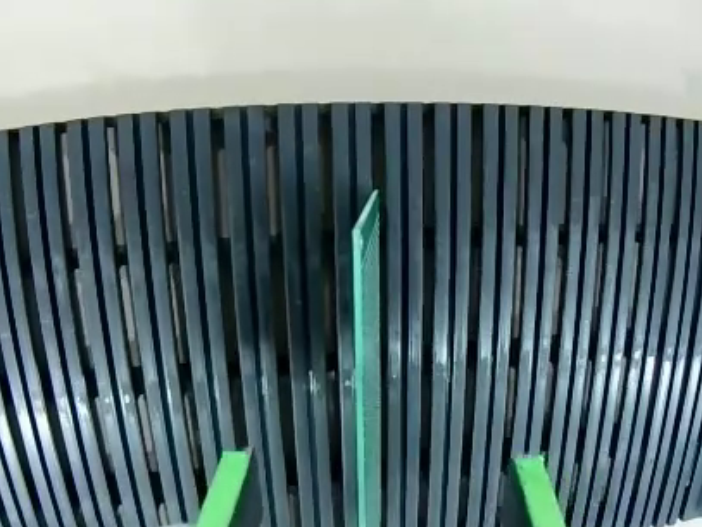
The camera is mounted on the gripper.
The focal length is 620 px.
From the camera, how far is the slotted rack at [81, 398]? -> 190 millimetres
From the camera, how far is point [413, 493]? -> 215 millimetres
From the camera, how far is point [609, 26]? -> 212 millimetres
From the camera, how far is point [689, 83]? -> 221 millimetres
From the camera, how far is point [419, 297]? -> 199 millimetres
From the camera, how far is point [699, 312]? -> 218 millimetres
